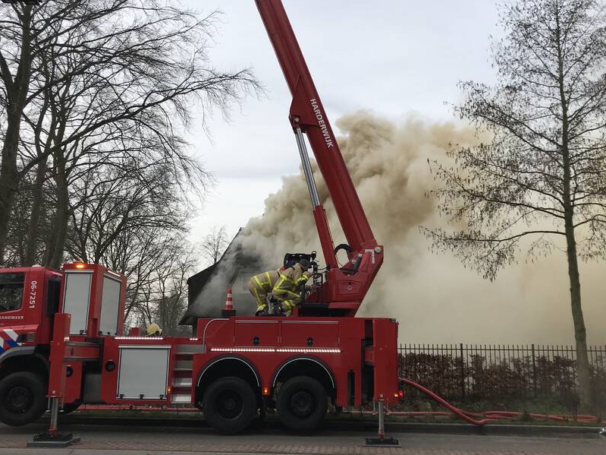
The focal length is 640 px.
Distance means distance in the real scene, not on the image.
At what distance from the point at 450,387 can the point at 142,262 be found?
28.3m

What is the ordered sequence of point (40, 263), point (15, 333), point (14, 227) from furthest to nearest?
1. point (40, 263)
2. point (14, 227)
3. point (15, 333)

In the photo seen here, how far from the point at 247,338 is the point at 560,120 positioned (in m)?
8.67

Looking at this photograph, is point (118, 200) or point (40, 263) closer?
point (118, 200)

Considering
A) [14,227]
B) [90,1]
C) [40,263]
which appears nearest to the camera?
[90,1]

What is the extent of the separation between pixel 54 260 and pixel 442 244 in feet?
42.5

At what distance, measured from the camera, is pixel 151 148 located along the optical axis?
16957 mm

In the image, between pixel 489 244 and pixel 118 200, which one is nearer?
pixel 489 244

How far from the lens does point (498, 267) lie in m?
14.6

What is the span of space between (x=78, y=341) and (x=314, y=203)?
4.73 meters

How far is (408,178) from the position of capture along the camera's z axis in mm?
22599

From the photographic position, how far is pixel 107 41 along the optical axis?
55.2 feet

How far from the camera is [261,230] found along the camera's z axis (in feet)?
81.2

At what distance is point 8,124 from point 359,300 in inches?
427

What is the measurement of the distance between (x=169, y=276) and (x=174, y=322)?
11.6 ft

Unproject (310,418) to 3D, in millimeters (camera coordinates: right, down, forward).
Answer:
(124, 3153, 10647)

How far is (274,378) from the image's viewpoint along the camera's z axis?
35.1 ft

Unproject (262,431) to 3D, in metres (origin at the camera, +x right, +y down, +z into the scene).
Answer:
(-0.73, 3.62, 11.50)

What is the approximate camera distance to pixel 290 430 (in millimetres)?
10768

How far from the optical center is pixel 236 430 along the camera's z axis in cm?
1069

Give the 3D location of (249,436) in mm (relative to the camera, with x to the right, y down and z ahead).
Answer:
(-905, 3502, 10820)

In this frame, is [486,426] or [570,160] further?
[570,160]

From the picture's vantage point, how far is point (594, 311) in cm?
1963
